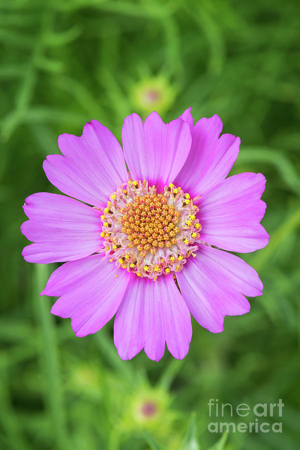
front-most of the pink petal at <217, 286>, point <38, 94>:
the pink petal at <217, 286>
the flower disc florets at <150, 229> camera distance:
0.186 m
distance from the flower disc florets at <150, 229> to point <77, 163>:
0.028 m
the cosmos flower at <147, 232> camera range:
0.186 m
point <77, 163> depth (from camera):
0.179 m
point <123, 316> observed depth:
0.174 m
